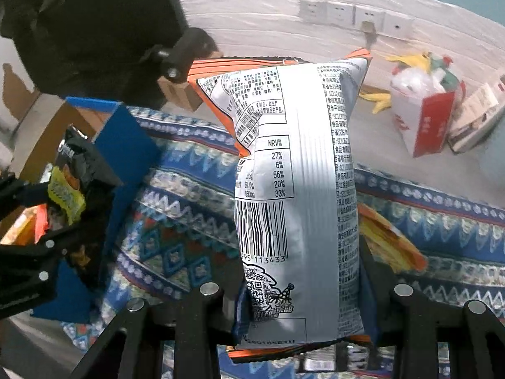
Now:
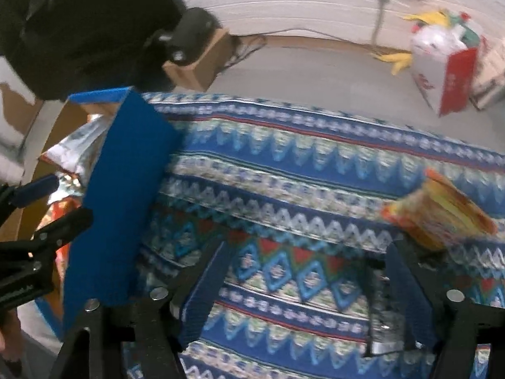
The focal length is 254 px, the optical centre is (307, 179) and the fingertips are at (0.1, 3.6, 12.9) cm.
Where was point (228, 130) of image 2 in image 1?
[200, 153]
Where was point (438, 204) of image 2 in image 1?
[369, 238]
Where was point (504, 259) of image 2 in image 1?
[448, 296]
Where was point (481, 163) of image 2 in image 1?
[429, 203]
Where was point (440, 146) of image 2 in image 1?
[388, 185]
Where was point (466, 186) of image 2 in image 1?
[410, 224]
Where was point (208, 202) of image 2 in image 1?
[174, 214]
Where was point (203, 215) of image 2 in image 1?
[168, 224]
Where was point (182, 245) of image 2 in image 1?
[147, 248]
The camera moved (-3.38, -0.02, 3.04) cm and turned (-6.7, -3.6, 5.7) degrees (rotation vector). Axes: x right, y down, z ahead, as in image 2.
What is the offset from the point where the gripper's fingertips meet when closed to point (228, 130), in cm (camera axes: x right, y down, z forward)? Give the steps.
Match in image 1: (200, 153)
Lens distortion: too large to triangulate
Depth ≈ 28.8 cm
Right of the camera ≈ -9.3 cm
Down from the camera ≈ -5.8 cm
Offset = (right, down, depth) − fingertips = (-9.3, -5.8, 28.8) − (0.1, 3.6, 12.9) = (-9.4, -9.4, 15.9) cm
Between the fingers? no
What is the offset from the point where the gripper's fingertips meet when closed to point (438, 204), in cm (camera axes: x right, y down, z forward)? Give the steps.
Match in image 1: (369, 238)
Lens distortion: too large to triangulate
Depth ≈ 18.2 cm
Right of the camera ≈ 10.5 cm
Down from the camera ≈ 2.0 cm
Offset = (right, down, depth) − fingertips = (10.5, 2.0, 18.2) − (0.1, 3.6, 12.9) = (10.4, -1.6, 5.3) cm
Between the fingers? no
